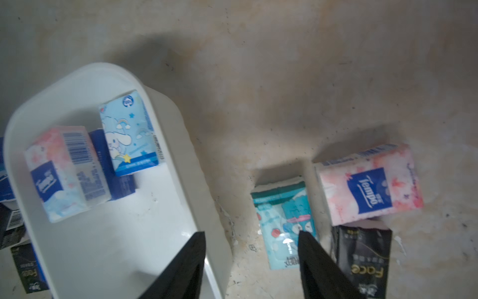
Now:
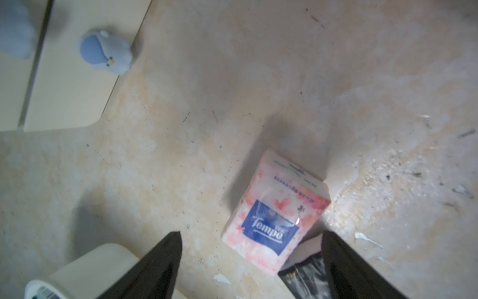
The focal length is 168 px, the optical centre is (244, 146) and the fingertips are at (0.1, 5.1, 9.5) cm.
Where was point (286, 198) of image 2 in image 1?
[404, 182]
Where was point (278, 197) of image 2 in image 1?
[399, 177]
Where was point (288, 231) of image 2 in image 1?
[383, 203]
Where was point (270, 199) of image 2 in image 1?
[393, 174]
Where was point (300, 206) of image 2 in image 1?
[406, 194]
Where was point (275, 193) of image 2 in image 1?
[399, 174]
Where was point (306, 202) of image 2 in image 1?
[412, 195]
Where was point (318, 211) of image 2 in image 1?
[412, 206]
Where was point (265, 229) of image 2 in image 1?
[367, 190]
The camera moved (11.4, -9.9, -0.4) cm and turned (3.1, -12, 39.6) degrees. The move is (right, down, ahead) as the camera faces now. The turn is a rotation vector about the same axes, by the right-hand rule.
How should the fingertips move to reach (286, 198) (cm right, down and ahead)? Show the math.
Same point in image 1: (404, 182)
Lens distortion: small
With the camera's turn undone = (404, 182) rotated by (-3.1, 12, -39.6) degrees = (470, 47)
Parallax in x = 470 − 286 = 184 px
Pixels from centre = 470 − 244 = 226 px
Depth = (focal length × move right − pixels from centre × move ahead) ÷ parallax = (168 × 11.4 − 226 × (-0.4)) ÷ 184 = (1915.2 − (-90.4)) ÷ 184 = 2005.6 ÷ 184 = 10.9 cm
Right of the camera ≈ 2.7 cm
Down from the camera ≈ 3.1 cm
From the fingertips = (right, down, depth) − fingertips = (2.7, 3.1, 10.9) − (0.1, 5.1, 9.5) = (2.6, -2.0, 1.4) cm
Would closing now pinch that exact spot? no
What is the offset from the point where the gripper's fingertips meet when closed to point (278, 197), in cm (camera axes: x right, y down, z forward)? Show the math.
Same point in image 1: (399, 177)
Lens distortion: small
With the camera's turn undone = (399, 177) rotated by (-3.1, 12, -39.6) degrees = (459, 48)
Parallax in x = 459 − 278 = 181 px
Pixels from centre = 459 − 244 = 215 px
Depth = (focal length × move right − pixels from centre × move ahead) ÷ parallax = (168 × 11.4 − 215 × (-0.4)) ÷ 181 = (1915.2 − (-86)) ÷ 181 = 2001.2 ÷ 181 = 11.1 cm
Right of the camera ≈ 2.3 cm
Down from the camera ≈ 3.1 cm
From the fingertips = (right, down, depth) − fingertips = (2.3, 3.1, 11.1) − (0.1, 5.1, 9.5) = (2.2, -2.0, 1.6) cm
Would closing now pinch that exact spot? no
